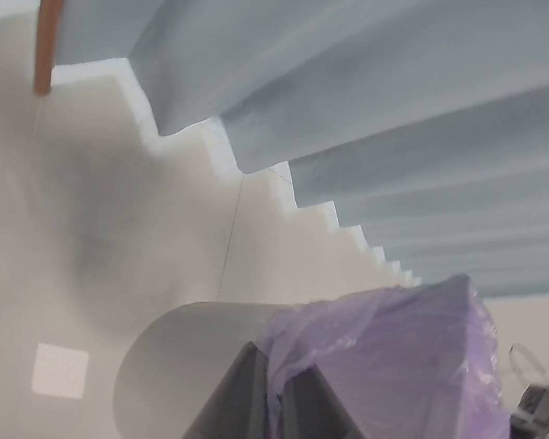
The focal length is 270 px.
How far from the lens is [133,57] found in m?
0.363

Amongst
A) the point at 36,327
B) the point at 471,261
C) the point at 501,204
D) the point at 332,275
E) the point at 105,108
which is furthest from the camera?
the point at 471,261

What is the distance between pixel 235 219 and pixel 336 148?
10.16 inches

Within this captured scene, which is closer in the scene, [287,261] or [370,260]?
[287,261]

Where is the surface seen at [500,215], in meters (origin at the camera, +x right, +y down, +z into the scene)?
(0.570, -0.002, 0.567)

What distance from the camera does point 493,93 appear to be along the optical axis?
9.03 inches

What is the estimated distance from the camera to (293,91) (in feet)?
1.227

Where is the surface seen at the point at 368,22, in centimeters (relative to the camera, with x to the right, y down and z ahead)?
(11.4, -23.0, 26.2)

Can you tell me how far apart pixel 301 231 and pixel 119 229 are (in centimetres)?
45.9

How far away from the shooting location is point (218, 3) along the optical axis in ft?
0.781

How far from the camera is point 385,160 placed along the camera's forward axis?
48.1 cm

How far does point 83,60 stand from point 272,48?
30.9cm

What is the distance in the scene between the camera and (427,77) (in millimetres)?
263

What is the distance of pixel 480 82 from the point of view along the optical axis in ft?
0.760

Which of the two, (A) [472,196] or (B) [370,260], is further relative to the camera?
(B) [370,260]

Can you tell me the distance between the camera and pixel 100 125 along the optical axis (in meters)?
0.365

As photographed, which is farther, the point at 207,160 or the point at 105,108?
the point at 207,160

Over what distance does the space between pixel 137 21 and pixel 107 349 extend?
478 millimetres

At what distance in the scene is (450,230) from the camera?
0.709 meters

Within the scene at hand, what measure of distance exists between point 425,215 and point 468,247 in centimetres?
34.2

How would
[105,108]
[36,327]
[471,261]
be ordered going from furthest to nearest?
[471,261]
[105,108]
[36,327]

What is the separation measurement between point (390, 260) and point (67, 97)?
114.1 centimetres

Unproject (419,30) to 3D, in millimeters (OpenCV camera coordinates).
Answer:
(165, -210, 240)
